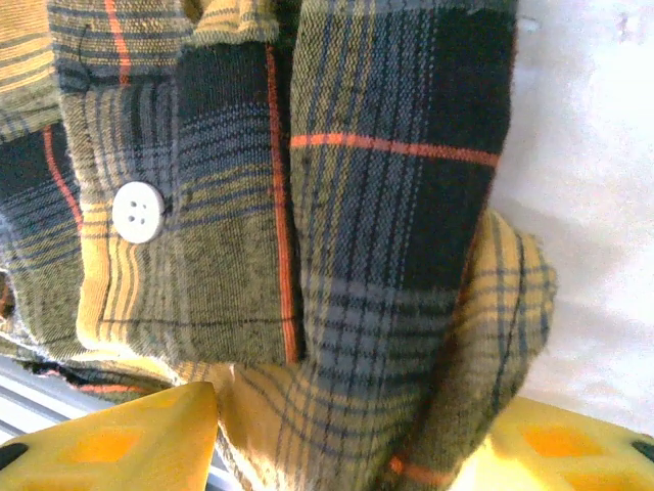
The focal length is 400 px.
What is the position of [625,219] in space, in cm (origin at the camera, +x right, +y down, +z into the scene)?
(5.6, -0.6, 7.5)

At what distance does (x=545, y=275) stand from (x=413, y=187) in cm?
2.9

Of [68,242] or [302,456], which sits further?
[68,242]

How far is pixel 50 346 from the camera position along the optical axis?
0.343 ft

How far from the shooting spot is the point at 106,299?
0.086 m

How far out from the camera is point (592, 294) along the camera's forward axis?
82mm

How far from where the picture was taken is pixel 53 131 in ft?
0.325

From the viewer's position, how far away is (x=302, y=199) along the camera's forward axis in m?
0.067

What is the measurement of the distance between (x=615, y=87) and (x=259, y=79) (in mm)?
61

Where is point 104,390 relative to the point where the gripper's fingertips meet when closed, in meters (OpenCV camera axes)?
(-0.084, 0.017, 0.055)

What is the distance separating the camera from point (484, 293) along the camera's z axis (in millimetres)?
67

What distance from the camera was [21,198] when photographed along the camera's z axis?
102 mm

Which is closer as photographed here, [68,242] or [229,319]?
[229,319]

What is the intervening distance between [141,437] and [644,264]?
0.317 ft

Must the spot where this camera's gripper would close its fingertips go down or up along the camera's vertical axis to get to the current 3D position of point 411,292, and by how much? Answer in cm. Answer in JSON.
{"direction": "up", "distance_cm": 2.9}

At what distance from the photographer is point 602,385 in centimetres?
8.7

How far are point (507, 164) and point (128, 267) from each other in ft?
0.265

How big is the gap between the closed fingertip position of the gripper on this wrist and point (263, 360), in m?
0.026

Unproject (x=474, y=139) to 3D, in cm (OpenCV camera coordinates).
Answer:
(2.2, -1.7, 6.1)

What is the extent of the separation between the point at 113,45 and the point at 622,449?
0.381 ft

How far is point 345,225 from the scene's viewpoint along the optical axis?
0.209 feet

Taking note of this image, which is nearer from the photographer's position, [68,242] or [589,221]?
[589,221]

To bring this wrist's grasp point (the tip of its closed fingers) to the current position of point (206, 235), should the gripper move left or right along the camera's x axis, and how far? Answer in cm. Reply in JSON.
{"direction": "left", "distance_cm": 2.3}

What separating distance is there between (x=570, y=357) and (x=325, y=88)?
7.7 cm

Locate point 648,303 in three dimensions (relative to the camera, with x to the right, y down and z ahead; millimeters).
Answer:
(63, 10, 78)
